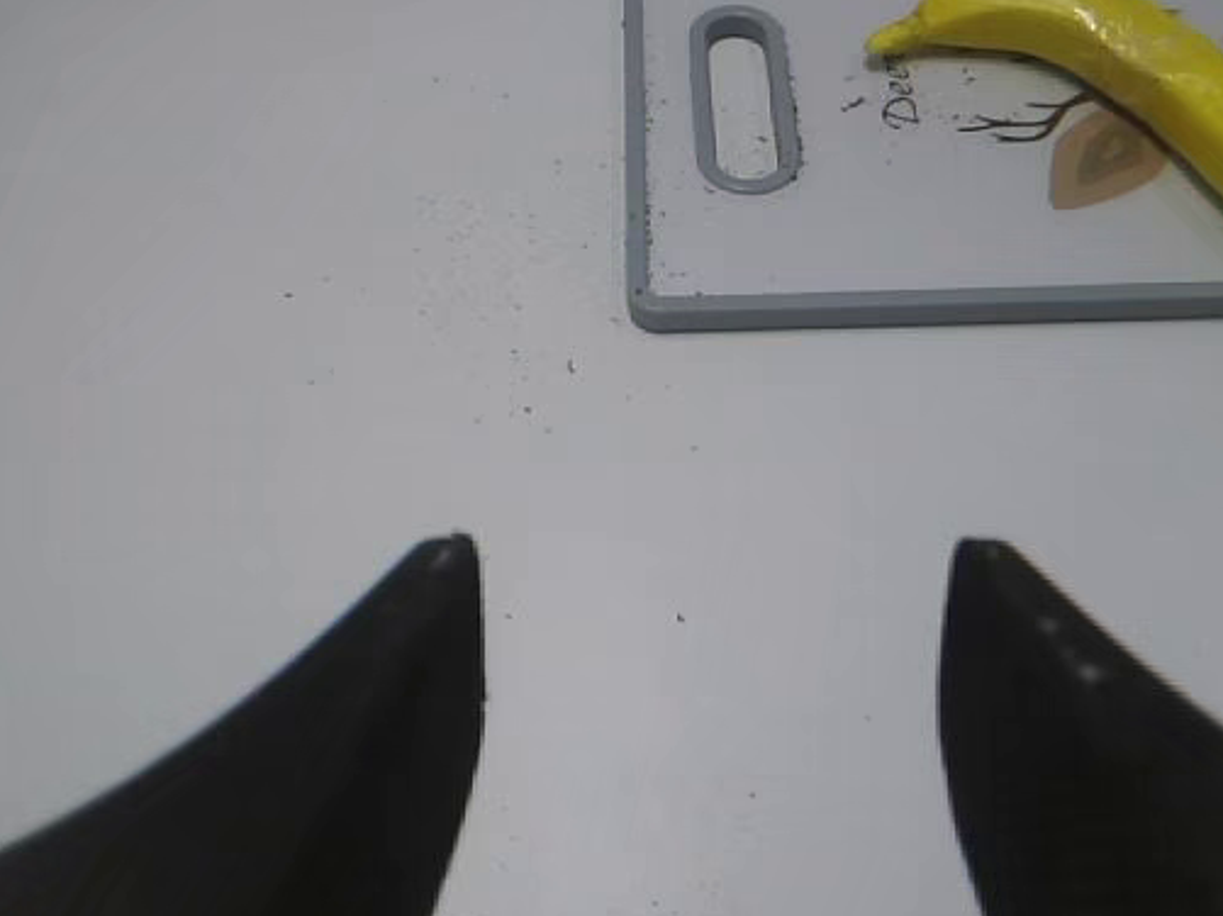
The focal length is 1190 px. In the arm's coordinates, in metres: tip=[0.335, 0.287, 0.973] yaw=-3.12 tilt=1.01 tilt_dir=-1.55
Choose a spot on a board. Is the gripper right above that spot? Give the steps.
Board: at (659, 286)
Where the gripper would land: below the image
Error right in the image ~ -0.016 m
Error up in the image ~ 0.215 m
Image right, in the arm's axes = (cos(yaw), sin(yaw)) = (cos(-3.12), sin(-3.12)) = (-1.000, -0.022)
Image up, in the arm's axes = (-sin(yaw), cos(yaw)) = (0.022, -1.000)
Move = error right * image right + error up * image up = -0.016 * (-1.000, -0.022) + 0.215 * (0.022, -1.000) = (0.021, -0.215) m
New position = tip + move = (0.335, 0.287) + (0.021, -0.215) = (0.356, 0.072) m
Distance to move = sqrt(0.021**2 + (-0.215)**2) = 0.216 m
Lined up (within 0.02 m)? 0.216 >= 0.02, so no
